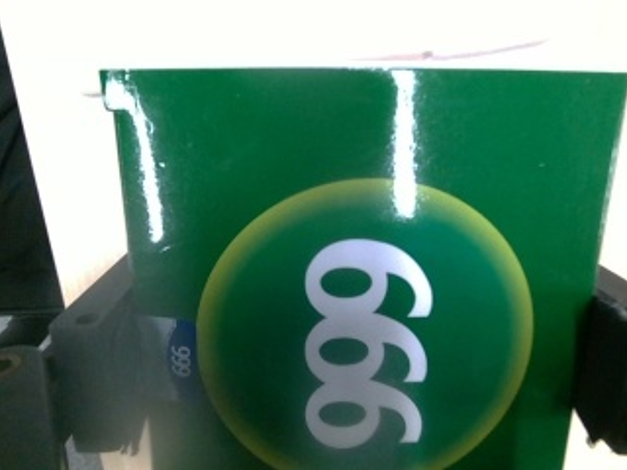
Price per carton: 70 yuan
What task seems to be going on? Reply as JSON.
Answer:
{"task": "gripping a green box"}
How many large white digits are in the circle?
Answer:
Three digits
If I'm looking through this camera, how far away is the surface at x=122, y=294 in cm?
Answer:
7.4
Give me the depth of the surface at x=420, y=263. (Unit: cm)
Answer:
6.9
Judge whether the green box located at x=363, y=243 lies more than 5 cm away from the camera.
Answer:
yes
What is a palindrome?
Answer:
A palindrome is a word or phrase that reads the same forwards and backwards.
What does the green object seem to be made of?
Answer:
Glossy printed cardboard
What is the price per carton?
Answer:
The price per carton is 70 yuan.
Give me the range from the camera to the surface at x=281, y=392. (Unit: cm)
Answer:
7.4
